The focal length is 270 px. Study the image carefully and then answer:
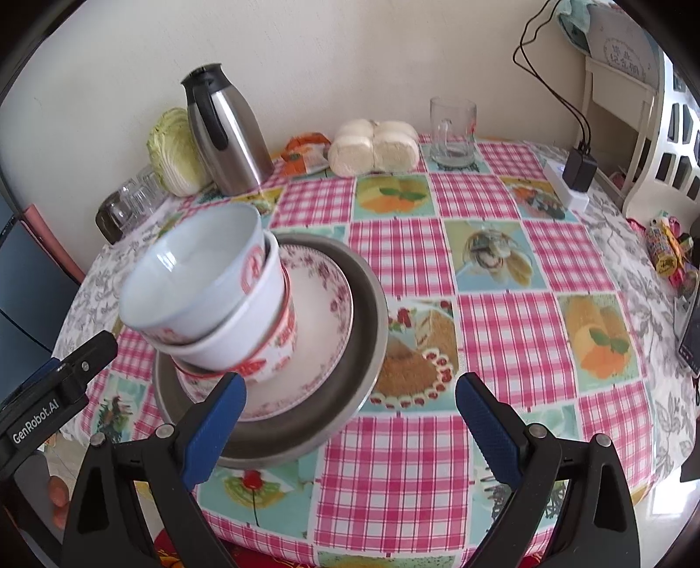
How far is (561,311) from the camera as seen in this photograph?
0.229m

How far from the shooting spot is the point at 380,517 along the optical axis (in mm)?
162

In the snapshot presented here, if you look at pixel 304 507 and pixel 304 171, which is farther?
pixel 304 171

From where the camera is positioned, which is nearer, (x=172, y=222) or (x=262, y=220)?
(x=262, y=220)

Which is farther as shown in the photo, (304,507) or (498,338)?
(498,338)

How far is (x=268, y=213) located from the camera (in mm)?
404

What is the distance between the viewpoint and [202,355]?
130 millimetres

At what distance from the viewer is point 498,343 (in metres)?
0.229

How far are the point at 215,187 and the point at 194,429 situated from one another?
59.7 cm

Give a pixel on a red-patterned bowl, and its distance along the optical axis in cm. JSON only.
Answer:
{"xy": [280, 341], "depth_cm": 17.5}

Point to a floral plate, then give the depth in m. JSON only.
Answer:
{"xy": [323, 301], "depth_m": 0.248}

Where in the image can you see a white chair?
(665, 144)

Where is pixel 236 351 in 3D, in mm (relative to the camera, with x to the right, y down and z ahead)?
(-66, 30, 147)

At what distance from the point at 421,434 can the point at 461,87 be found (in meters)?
0.640

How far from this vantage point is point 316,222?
36.8 cm

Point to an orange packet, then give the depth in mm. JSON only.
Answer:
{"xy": [306, 153], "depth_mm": 423}

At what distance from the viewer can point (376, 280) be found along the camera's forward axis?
0.219 m

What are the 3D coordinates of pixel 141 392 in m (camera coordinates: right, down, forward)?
(-0.272, 0.121, 0.260)

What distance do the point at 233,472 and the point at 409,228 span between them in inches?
13.48

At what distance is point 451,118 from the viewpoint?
1.076 ft

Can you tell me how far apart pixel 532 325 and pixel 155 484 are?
0.306 m

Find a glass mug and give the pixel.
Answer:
(450,131)

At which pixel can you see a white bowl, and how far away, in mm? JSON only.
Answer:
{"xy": [187, 271], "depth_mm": 179}
